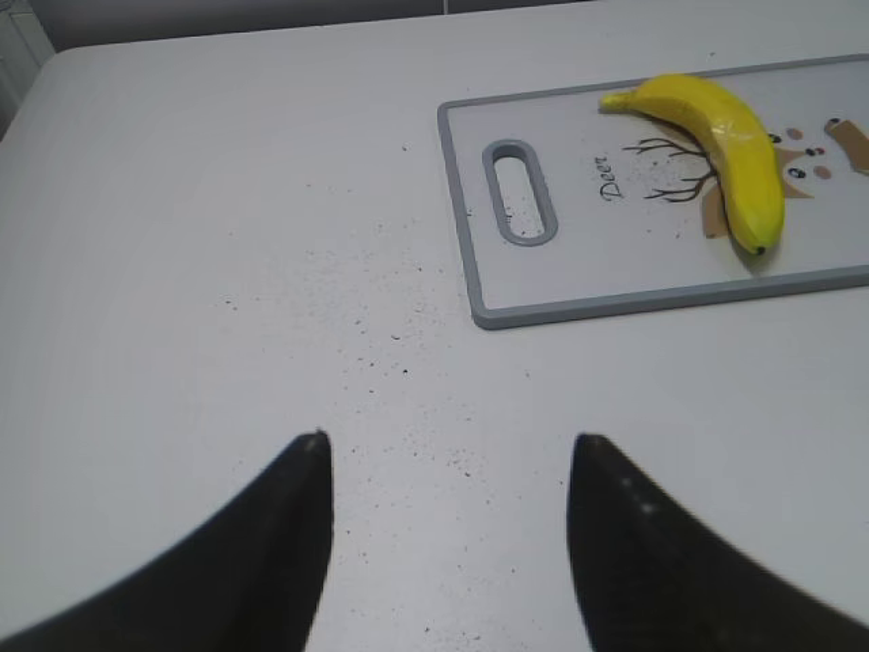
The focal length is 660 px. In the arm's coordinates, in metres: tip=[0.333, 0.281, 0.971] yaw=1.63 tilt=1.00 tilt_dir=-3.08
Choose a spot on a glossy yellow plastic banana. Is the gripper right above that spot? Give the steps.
Glossy yellow plastic banana: pixel (693, 102)
Spot straight below the gripper: below the image
Error right in the image ≈ 0.177 m
Error up in the image ≈ 0.358 m
Image right, in the arm's axes = (cos(yaw), sin(yaw)) = (cos(1.63), sin(1.63)) = (-0.059, 0.998)
Image up, in the arm's axes = (-sin(yaw), cos(yaw)) = (-0.998, -0.059)
Move = error right * image right + error up * image up = 0.177 * (-0.059, 0.998) + 0.358 * (-0.998, -0.059) = (-0.368, 0.156) m
New position = tip + move = (0.333, 0.281) + (-0.368, 0.156) = (-0.035, 0.437) m
Length of the move = sqrt((-0.368)^2 + 0.156^2) = 0.400 m
Lined up (within 0.02 m)? 0.400 >= 0.02, so no
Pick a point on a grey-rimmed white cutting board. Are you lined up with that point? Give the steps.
Grey-rimmed white cutting board: pixel (619, 250)
Spot straight below the gripper: below the image
Error right in the image ≈ 0.114 m
Error up in the image ≈ 0.243 m
Image right, in the arm's axes = (cos(yaw), sin(yaw)) = (cos(1.63), sin(1.63)) = (-0.059, 0.998)
Image up, in the arm's axes = (-sin(yaw), cos(yaw)) = (-0.998, -0.059)
Move = error right * image right + error up * image up = 0.114 * (-0.059, 0.998) + 0.243 * (-0.998, -0.059) = (-0.249, 0.099) m
New position = tip + move = (0.333, 0.281) + (-0.249, 0.099) = (0.084, 0.380) m
Length of the move = sqrt((-0.249)^2 + 0.099^2) = 0.268 m
Lined up (within 0.02 m)? 0.268 >= 0.02, so no
